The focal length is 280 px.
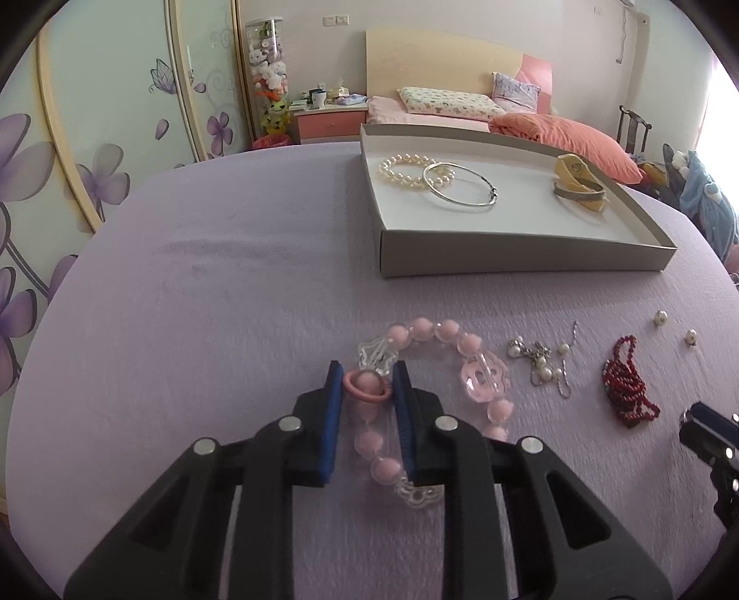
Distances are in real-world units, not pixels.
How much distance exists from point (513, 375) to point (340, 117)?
186.5 centimetres

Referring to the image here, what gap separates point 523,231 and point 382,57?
6.549 ft

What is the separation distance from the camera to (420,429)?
73mm

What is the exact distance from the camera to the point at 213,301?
0.160 meters

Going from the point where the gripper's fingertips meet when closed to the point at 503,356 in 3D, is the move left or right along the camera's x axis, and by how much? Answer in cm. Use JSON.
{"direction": "right", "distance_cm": 7.2}

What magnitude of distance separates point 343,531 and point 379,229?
0.482 feet

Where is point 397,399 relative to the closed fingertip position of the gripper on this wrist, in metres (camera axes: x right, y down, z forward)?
(0.011, 0.001, -0.032)

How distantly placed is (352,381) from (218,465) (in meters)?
0.069

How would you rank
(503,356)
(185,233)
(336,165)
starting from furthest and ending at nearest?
(336,165) → (185,233) → (503,356)

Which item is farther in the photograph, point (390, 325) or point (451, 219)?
point (451, 219)

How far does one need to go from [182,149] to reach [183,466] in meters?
1.464

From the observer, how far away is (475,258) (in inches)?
6.29

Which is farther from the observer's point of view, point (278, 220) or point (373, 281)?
point (278, 220)

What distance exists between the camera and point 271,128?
1.635 metres

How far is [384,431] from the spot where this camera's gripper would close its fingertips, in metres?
0.029

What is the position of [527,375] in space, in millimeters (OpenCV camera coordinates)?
(83, 39, 128)

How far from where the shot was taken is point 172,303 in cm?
15.9

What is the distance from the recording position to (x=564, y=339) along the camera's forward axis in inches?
5.56

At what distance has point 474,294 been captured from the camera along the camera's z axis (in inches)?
6.42

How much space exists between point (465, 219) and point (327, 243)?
0.359 feet

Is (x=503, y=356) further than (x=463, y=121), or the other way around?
(x=463, y=121)

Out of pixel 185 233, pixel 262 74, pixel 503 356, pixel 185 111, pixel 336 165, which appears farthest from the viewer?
pixel 262 74

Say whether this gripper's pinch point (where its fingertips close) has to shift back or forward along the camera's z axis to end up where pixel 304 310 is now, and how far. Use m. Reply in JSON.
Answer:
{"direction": "forward", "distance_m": 0.025}

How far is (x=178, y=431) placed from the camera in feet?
0.353

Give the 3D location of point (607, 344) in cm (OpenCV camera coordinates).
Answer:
(15.8, 2.8, 13.7)

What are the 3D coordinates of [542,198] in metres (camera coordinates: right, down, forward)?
(0.184, -0.109, 0.244)

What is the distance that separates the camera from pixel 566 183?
0.831 ft
